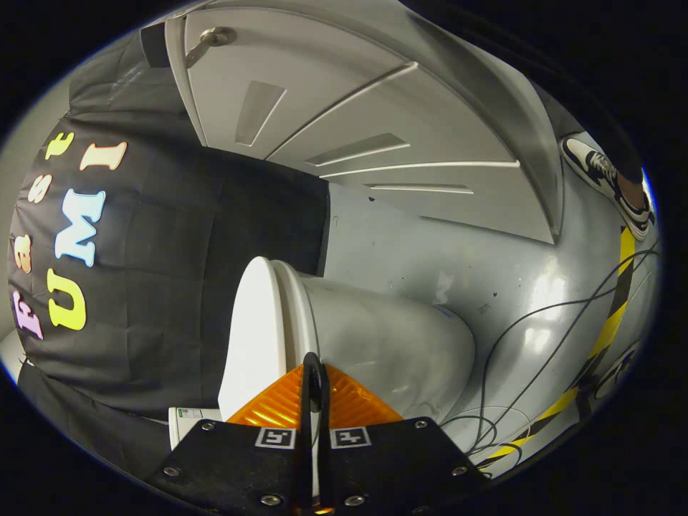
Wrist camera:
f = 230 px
**Guess how far the black cloth wall @ (177, 236) is from the lens.
A) 1267 millimeters B) 761 millimeters**
B

**Guess how far the surface at (246, 432) is from the lens.
A) 57 millimeters B) 186 millimeters C) 103 millimeters D) 336 millimeters**
A

**Guess how far the surface at (217, 182) is from the lens.
A) 837 millimeters B) 193 millimeters C) 402 millimeters**
A

**Guess how far the surface at (342, 111) is from the lens.
A) 33 millimeters B) 68 millimeters C) 140 millimeters D) 16 millimeters**
C

**Guess how far the door @ (357, 107) is from the lens.
A) 203 millimeters B) 82 millimeters C) 129 millimeters**
C

**Guess how far the floor @ (499, 279) is from the lens.
A) 385 millimeters B) 665 millimeters C) 1986 millimeters D) 1149 millimeters**
A

